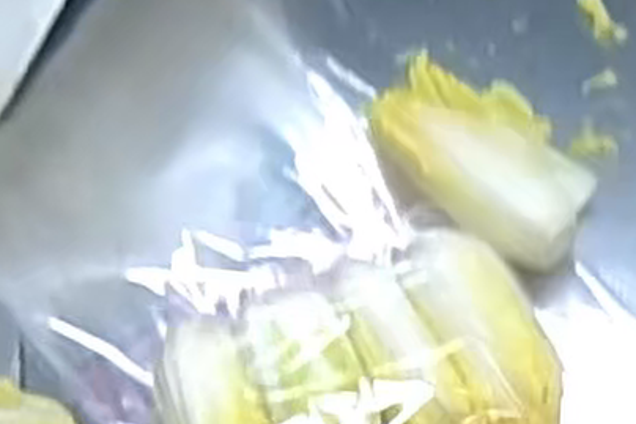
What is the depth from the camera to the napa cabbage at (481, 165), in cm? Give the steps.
Edge pixels: (373, 100), (571, 248)
True span across the view: about 13.2 cm
Apparent span = sqrt((571 - 373)^2 + (248 - 100)^2) = 247 px
Focal length: about 1220 px
Distance from the camera = focal length * true span / apparent span = 1220 * 13.2 / 247 = 65.2 cm
